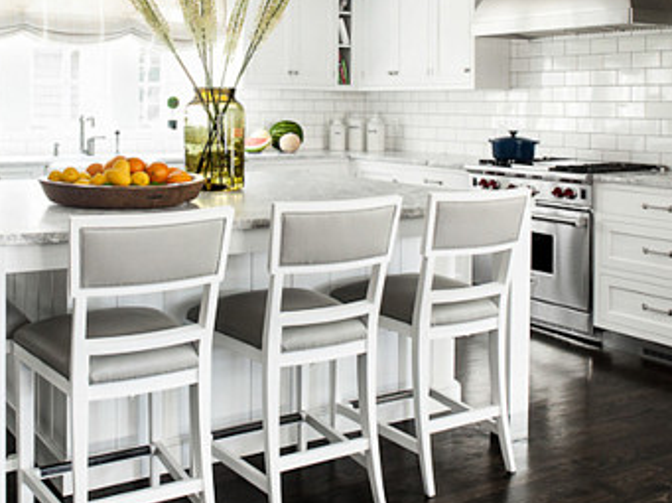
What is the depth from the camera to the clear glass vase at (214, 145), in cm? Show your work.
Opposite edges: (214, 87), (214, 190)
Physical size parallel to the image plane ~ 39.5 cm
Size in pixels = 190 - 87 = 103 px
Focal length ~ 1010 px
Depth = focal length * physical size / size in pixels = 1010 * 39.5 / 103 = 387.3 cm
